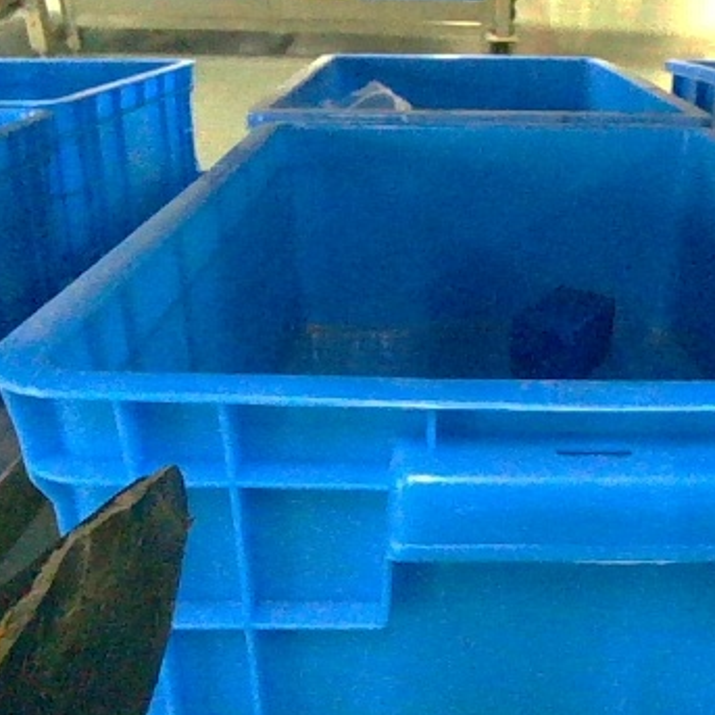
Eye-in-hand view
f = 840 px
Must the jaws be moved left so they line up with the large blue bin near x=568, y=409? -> No
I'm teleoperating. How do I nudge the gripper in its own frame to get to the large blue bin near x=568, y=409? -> Right 0.019 m, then down 0.056 m, then forward 0.096 m
